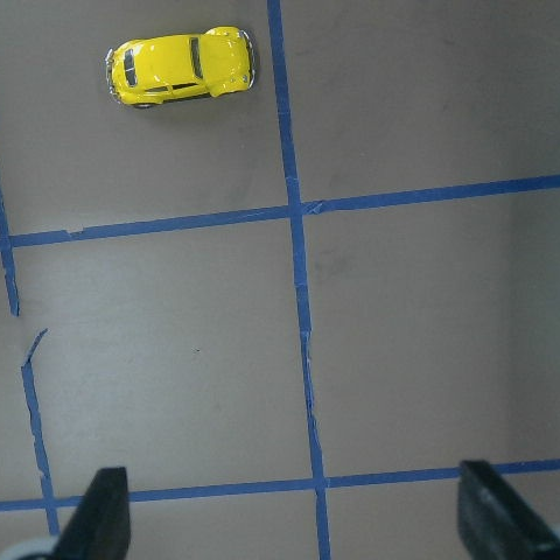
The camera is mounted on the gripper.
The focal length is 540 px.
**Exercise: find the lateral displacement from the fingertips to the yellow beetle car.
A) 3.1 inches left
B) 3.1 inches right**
A

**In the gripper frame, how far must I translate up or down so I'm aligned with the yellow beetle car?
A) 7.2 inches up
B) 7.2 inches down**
A

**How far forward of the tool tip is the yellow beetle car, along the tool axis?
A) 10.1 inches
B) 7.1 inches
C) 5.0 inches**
A

